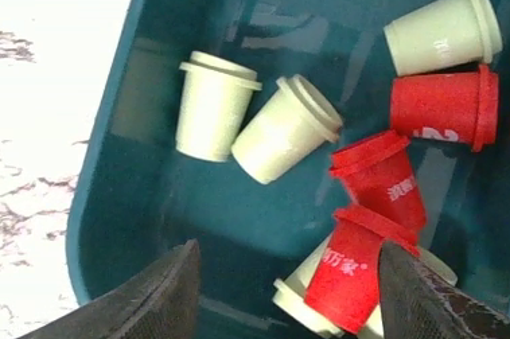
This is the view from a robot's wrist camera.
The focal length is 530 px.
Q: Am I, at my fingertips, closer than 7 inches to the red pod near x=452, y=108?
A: Yes.
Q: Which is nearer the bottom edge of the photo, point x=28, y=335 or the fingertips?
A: Point x=28, y=335.
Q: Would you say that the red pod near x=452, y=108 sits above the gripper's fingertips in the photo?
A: Yes.
